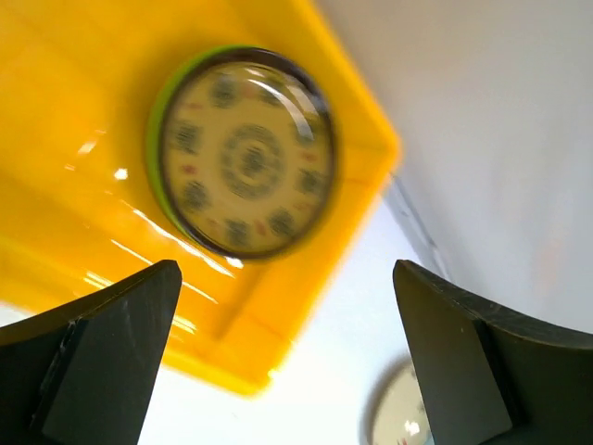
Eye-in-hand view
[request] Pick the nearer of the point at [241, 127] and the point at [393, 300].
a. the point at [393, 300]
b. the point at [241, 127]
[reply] b
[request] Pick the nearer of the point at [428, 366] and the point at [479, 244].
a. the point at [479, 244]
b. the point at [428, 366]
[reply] b
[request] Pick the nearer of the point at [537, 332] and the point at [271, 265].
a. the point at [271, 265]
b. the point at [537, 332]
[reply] b
